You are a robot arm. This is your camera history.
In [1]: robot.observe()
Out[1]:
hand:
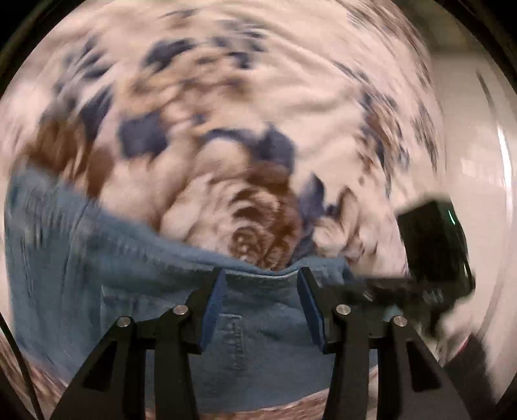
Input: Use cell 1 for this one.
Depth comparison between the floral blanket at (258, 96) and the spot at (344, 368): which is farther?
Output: floral blanket at (258, 96)
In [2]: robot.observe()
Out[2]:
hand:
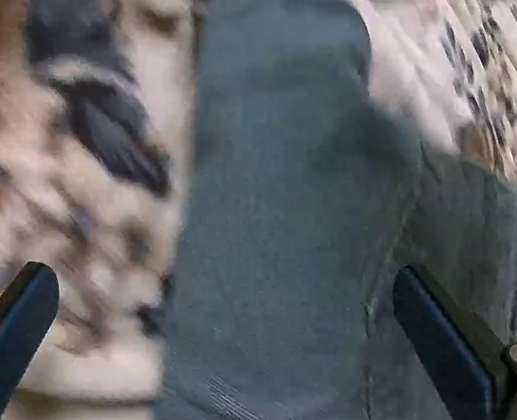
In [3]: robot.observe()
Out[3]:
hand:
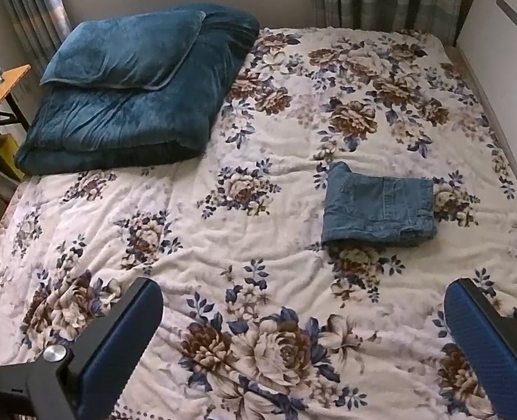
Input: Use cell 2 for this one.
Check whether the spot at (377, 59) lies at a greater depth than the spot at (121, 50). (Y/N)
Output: Y
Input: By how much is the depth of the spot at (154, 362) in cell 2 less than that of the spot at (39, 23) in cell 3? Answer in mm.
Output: 1429
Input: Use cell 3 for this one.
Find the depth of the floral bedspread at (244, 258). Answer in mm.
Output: 848
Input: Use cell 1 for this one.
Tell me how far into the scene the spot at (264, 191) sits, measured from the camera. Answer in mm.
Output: 183
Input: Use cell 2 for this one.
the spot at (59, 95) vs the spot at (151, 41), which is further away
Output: spot at (151, 41)
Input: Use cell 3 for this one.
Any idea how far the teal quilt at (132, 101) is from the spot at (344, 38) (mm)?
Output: 901
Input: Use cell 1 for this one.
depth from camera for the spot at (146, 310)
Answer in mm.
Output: 121
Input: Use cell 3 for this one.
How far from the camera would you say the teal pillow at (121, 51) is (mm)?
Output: 1099
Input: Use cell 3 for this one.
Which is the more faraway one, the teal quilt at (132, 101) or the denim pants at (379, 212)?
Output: teal quilt
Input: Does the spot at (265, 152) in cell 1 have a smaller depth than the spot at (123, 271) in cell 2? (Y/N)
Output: N
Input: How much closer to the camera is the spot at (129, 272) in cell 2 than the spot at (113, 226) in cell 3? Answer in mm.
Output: 804
